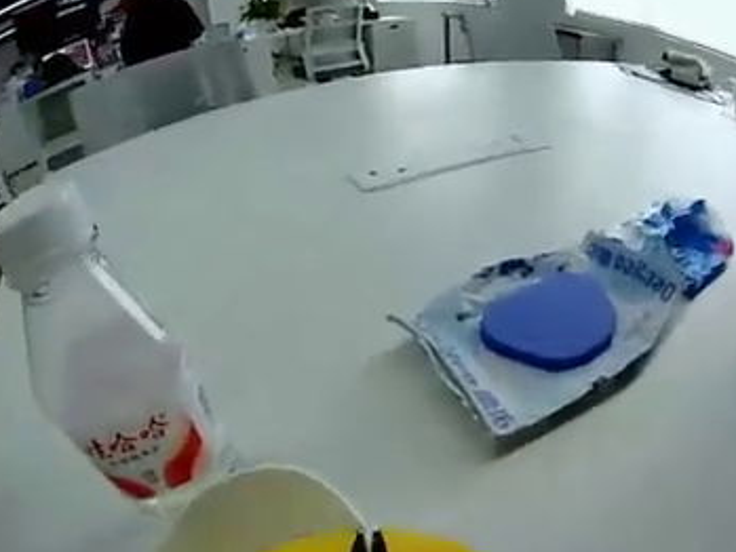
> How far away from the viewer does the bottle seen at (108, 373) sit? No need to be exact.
Approximately 4 in.
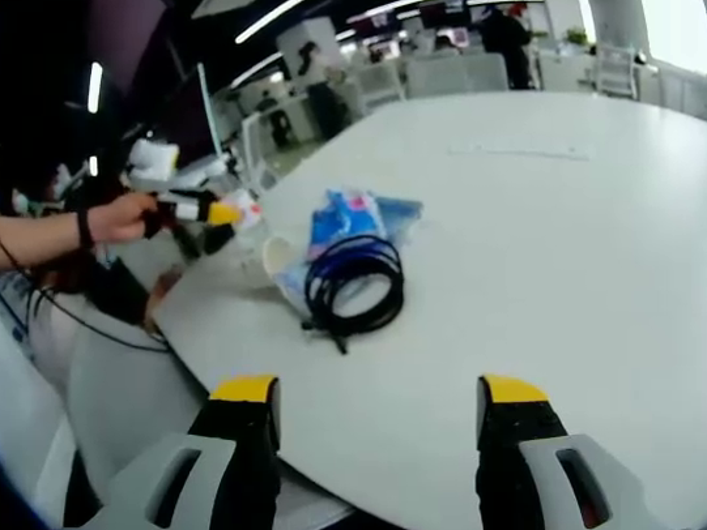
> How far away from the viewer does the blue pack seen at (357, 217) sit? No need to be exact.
Approximately 15 in.
